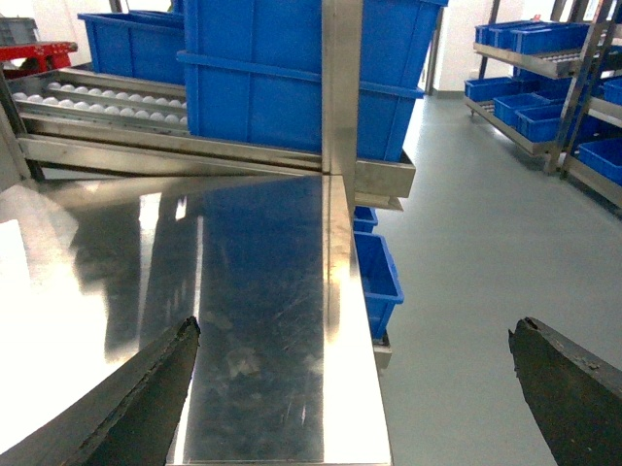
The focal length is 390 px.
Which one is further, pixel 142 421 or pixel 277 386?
pixel 277 386

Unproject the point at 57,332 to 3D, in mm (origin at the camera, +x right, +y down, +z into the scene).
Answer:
(-260, 91, 387)

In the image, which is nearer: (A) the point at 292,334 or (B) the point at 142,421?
(B) the point at 142,421

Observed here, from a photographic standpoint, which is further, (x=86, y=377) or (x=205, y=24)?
(x=205, y=24)

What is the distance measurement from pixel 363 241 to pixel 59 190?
894mm

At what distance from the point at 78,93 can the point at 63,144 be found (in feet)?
1.285

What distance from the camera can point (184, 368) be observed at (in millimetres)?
95

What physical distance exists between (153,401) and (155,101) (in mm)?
1179

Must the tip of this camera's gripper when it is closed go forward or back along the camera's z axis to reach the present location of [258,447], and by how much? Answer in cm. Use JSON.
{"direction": "forward", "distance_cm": 18.6}

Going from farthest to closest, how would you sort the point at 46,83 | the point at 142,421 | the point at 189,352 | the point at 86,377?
1. the point at 46,83
2. the point at 86,377
3. the point at 189,352
4. the point at 142,421

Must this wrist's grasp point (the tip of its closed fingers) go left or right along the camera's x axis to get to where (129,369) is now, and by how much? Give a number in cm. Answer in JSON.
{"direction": "left", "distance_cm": 4.8}

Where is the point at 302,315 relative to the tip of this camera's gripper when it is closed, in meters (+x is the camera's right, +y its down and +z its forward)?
(-0.025, 0.055, 0.311)

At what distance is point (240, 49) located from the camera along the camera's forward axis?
0.732 metres

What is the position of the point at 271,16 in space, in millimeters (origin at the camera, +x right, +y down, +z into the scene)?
(-83, -410, 700)

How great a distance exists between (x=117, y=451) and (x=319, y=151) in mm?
783

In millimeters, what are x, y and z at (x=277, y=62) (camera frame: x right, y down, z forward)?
(-77, -343, 740)

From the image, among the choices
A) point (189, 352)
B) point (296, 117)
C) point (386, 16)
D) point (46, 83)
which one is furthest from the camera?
point (46, 83)

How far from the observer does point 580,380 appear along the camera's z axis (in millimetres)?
75

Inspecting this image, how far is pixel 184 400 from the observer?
9.4cm

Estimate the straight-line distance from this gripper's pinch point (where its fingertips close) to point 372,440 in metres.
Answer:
0.231

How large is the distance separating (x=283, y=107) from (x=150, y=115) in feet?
1.324

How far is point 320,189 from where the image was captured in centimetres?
70.0

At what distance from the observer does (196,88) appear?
0.771 metres

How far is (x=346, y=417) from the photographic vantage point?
1.009 ft

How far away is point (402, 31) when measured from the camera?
2.306ft

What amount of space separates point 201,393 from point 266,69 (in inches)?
24.08

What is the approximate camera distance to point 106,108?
38.76 inches
